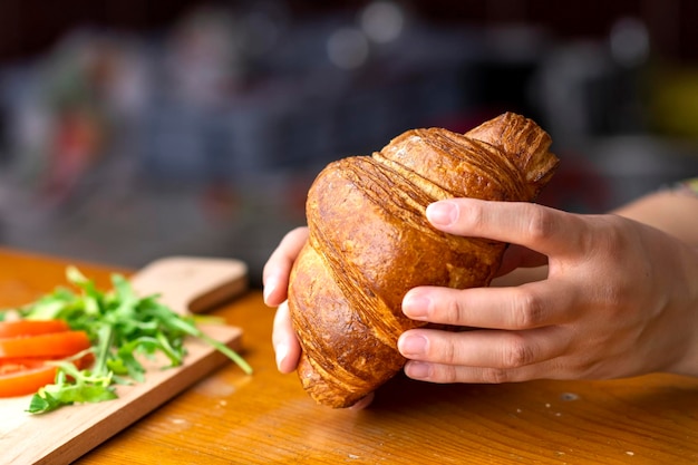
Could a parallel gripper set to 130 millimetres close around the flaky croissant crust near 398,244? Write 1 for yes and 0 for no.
1
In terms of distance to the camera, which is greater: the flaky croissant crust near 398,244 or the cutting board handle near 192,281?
cutting board handle
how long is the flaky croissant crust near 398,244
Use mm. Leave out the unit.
144
